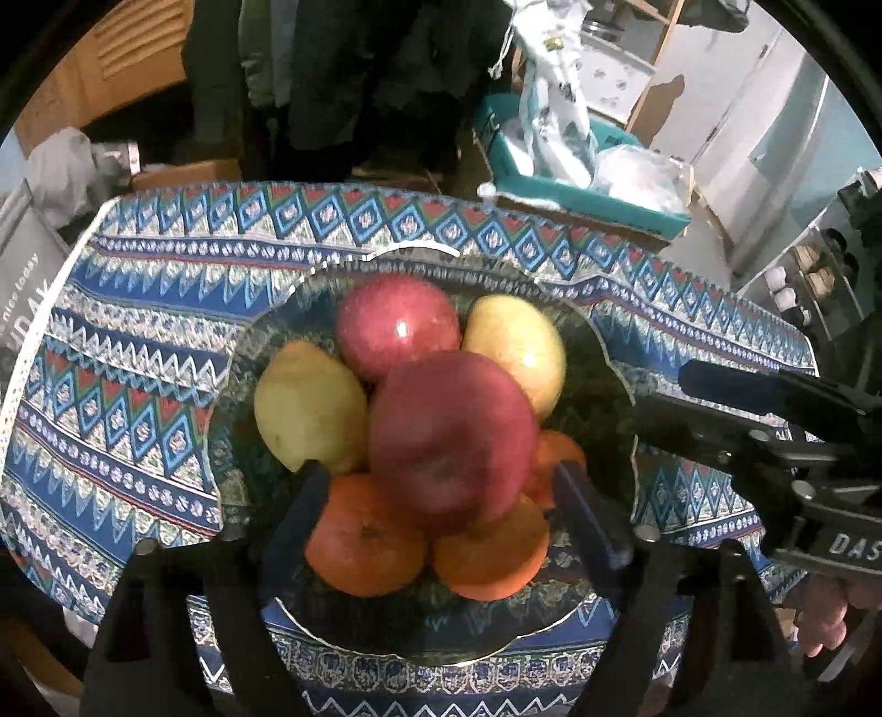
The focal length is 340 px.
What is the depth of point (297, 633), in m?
0.139
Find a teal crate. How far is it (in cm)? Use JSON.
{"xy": [497, 108], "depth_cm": 42.5}
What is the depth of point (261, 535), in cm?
6.9
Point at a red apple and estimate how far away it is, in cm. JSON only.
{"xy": [393, 320], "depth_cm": 17.1}
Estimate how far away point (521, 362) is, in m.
0.171
